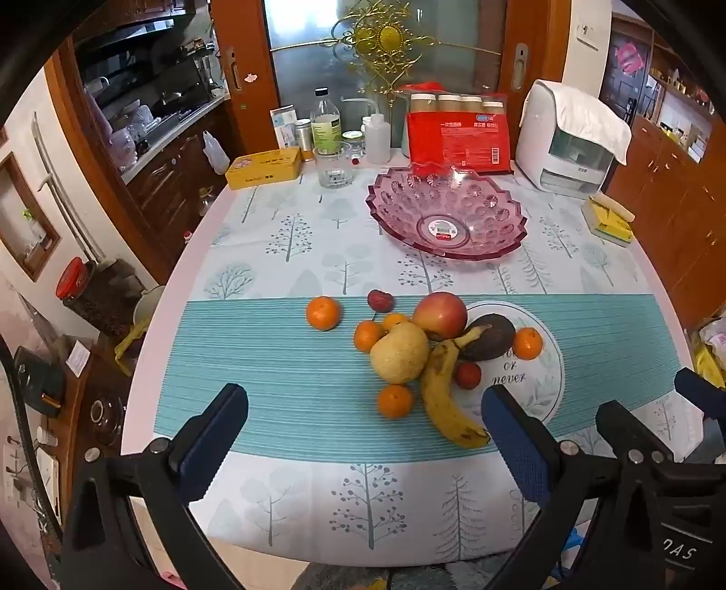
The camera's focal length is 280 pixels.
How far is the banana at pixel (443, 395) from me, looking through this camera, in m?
0.291 metres.
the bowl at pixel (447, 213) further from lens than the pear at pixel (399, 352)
yes
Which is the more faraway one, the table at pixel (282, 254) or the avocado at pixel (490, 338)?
It's the table.
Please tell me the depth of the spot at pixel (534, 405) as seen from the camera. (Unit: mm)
Roughly 302 millimetres.
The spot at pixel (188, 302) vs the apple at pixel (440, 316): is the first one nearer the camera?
no
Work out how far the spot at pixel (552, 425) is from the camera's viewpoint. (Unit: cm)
Looks like 28.2 centimetres.
